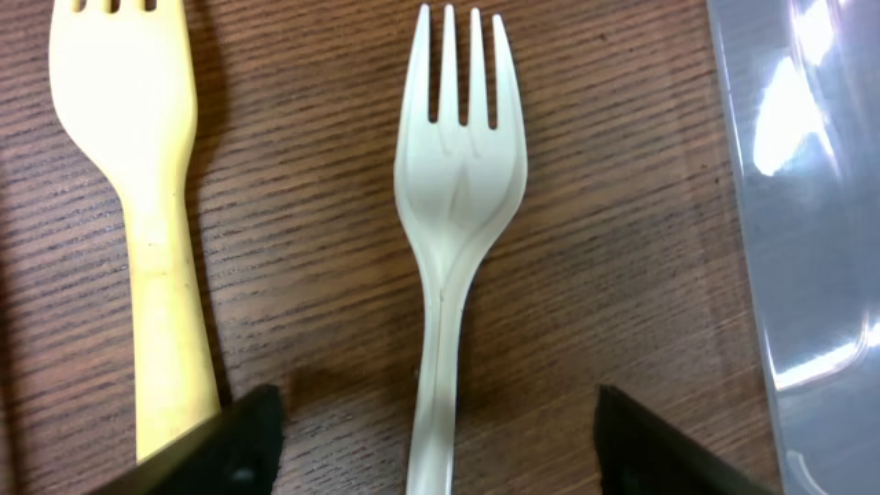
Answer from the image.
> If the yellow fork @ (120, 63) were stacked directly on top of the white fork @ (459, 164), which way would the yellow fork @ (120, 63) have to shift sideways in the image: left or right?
Right.
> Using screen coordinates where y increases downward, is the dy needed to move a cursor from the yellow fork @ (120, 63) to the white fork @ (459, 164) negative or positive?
Positive.
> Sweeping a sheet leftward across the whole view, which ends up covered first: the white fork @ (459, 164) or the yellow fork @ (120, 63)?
The white fork.
